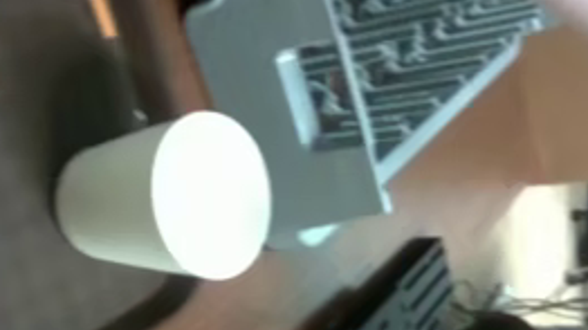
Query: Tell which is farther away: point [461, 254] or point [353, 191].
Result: Point [461, 254].
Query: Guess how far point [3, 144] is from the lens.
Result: 34.6 cm.
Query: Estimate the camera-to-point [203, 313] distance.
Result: 44.2 cm.
